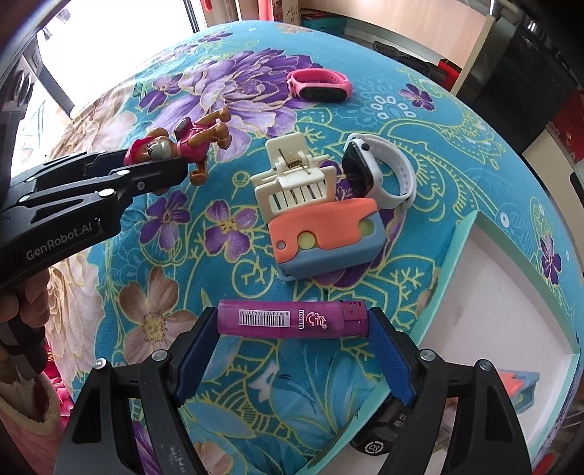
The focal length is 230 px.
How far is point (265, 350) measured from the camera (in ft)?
0.406

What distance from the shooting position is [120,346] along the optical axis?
122 millimetres

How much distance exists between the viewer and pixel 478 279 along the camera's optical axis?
0.126m

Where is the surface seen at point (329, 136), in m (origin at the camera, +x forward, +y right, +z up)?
(0.164, 0.032, 0.094)

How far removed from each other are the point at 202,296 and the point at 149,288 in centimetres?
4.4

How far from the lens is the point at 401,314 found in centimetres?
12.7

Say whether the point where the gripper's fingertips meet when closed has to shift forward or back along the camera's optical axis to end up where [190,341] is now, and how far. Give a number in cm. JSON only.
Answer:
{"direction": "back", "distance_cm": 4.8}

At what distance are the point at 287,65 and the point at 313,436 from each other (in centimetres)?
35.1

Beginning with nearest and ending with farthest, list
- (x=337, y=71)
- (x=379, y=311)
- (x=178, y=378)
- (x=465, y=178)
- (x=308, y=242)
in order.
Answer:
(x=178, y=378) < (x=379, y=311) < (x=308, y=242) < (x=465, y=178) < (x=337, y=71)

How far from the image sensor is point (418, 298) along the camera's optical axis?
0.424 ft

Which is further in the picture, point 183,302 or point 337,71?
point 337,71

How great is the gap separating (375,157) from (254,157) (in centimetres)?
9.6

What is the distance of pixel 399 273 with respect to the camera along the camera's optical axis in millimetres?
135

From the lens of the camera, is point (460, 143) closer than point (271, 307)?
No

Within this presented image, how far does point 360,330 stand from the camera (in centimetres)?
10.9

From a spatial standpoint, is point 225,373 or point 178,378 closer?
point 178,378

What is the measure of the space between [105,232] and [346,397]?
15.5 centimetres

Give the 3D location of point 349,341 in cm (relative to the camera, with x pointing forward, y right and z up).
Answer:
(12.4, 3.6, -5.4)

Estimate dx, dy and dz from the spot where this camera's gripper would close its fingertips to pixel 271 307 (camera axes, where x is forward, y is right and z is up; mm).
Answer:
(-17, -11, 8)

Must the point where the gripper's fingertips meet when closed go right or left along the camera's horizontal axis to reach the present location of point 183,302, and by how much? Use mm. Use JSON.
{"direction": "left", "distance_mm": 72}

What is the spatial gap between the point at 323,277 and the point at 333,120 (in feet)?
0.441

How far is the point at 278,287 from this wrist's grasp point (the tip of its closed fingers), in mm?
18

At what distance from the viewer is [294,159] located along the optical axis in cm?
11.4

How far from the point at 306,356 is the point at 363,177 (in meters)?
0.116

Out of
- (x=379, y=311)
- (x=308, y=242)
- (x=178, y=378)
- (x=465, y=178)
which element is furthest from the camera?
(x=465, y=178)

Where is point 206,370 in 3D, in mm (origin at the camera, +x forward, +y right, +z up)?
(120, -53, -75)

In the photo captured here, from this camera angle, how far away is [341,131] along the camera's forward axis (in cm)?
16.4
